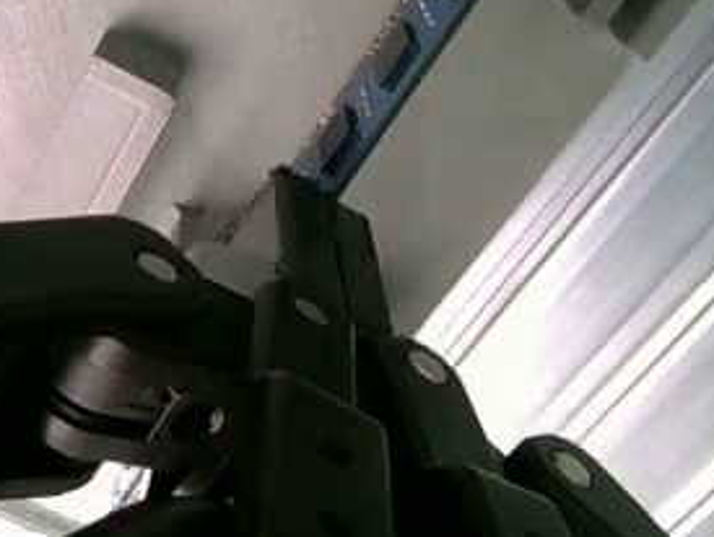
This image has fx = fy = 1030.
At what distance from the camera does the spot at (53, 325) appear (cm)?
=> 10.0 centimeters
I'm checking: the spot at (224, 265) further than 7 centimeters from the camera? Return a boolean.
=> true
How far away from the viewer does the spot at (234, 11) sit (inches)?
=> 7.7 inches
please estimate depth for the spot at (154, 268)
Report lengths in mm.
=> 114 millimeters
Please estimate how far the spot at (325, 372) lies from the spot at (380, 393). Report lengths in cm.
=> 1.3 centimeters
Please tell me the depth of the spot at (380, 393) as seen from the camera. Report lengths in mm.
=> 125 millimeters
